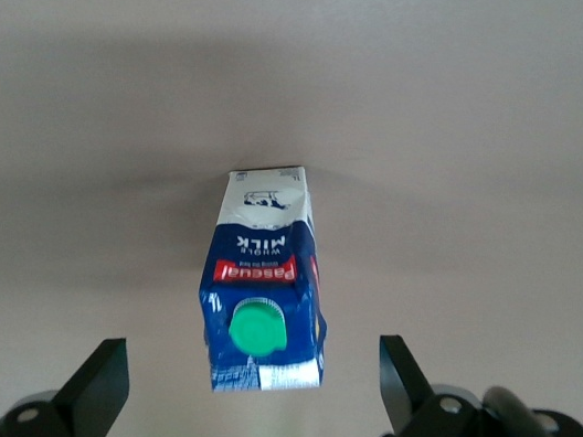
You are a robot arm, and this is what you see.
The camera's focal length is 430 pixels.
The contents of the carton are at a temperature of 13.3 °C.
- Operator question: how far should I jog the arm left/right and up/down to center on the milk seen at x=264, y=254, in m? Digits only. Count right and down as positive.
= [0.000, -0.001]
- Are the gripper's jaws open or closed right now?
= Open
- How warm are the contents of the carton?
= The contents of the carton are at 13.3 °C.
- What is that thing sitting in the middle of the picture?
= A milk carton
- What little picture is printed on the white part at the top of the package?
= It has a small dark drawing of a cow.
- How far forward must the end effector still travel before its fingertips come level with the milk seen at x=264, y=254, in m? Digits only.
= 0.125
